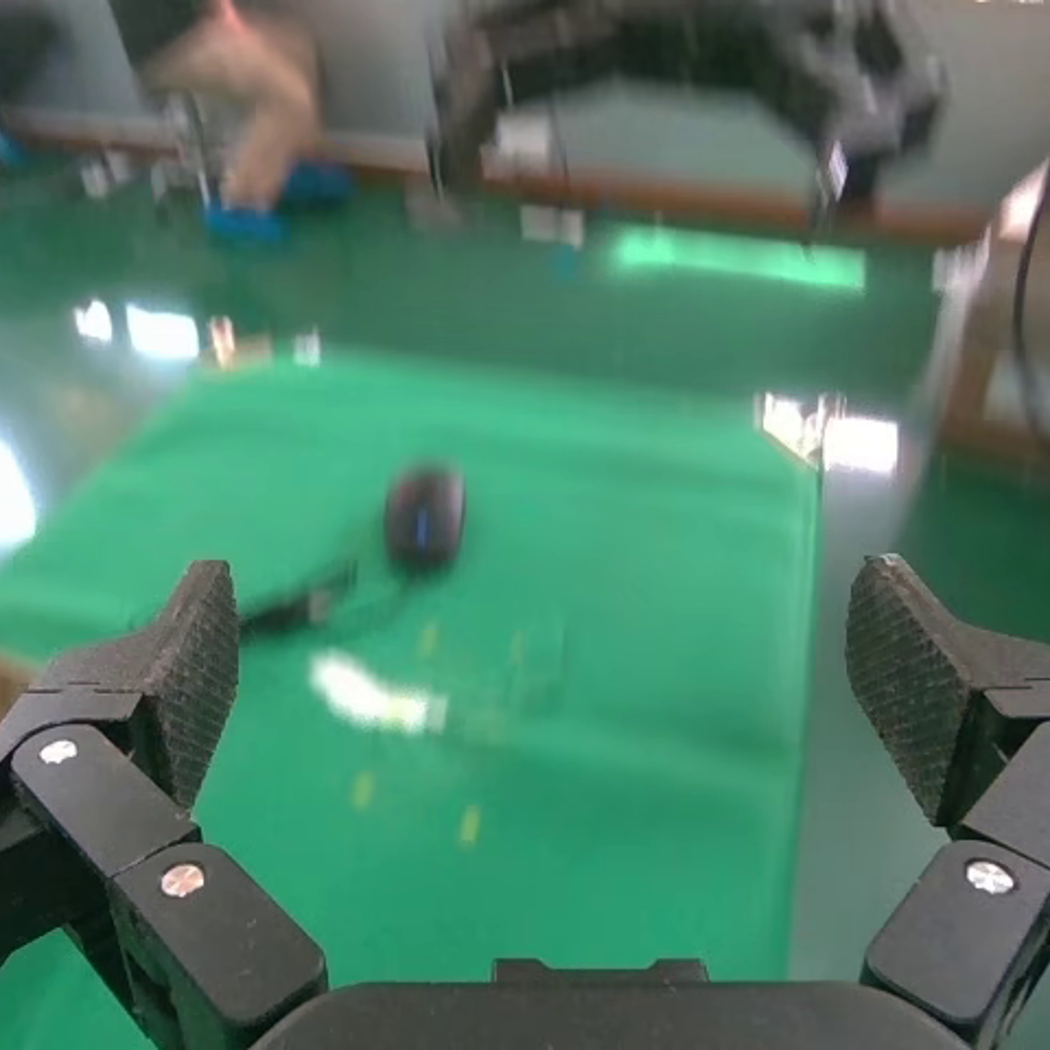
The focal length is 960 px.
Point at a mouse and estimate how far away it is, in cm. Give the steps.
Pixel: (427, 491)
Edge pixels: (383, 519), (462, 519)
Size in pixels = 462 - 383 = 79 px
Actual size ≈ 5.9 cm
Distance from the camera = focal length × actual size / size in pixels = 960 × 5.9 / 79 = 71.7 cm
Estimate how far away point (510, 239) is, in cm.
313.0
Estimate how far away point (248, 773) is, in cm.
57.4
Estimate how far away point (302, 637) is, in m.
0.658
